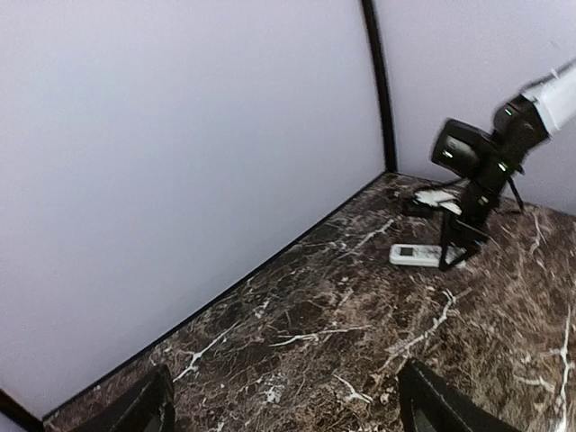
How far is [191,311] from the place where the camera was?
0.598 m

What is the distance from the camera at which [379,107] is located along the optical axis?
840 millimetres

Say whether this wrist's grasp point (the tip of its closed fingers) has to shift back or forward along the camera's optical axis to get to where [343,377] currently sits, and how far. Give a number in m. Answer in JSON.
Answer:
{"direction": "forward", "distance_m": 0.307}

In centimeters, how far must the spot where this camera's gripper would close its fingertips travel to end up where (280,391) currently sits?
37.0

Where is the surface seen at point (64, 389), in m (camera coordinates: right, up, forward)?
(-0.427, -0.339, 0.440)

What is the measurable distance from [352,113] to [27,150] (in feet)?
2.377

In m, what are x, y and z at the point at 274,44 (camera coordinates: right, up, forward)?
(-0.011, 0.358, 0.572)

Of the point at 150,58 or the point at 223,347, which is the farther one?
the point at 223,347

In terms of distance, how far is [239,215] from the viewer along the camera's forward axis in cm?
62.3

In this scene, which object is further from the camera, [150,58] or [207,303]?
[207,303]

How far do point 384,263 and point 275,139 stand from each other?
33.6 centimetres

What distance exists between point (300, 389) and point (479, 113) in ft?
2.591

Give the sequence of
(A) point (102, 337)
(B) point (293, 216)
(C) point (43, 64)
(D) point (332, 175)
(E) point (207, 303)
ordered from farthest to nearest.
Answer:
(D) point (332, 175)
(B) point (293, 216)
(E) point (207, 303)
(A) point (102, 337)
(C) point (43, 64)

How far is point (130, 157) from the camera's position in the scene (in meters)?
0.457

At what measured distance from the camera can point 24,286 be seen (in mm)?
378

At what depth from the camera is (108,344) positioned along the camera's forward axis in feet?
1.614

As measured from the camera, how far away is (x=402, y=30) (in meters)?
0.730

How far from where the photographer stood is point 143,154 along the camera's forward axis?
47.1 centimetres

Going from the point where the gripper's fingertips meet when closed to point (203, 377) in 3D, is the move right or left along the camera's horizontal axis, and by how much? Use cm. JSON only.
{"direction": "left", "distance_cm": 12.8}

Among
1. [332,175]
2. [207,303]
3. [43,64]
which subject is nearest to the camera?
[43,64]

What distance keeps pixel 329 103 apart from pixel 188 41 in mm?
372

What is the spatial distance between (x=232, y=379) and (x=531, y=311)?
50.3cm

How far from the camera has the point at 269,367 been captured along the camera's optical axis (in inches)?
17.50

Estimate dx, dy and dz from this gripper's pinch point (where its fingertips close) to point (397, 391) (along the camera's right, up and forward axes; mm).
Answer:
(157, -184, 263)

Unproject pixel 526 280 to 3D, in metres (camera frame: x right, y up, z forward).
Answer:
(0.448, -0.115, 0.431)

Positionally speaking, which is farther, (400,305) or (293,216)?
(293,216)

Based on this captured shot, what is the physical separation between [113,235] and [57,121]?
210 mm
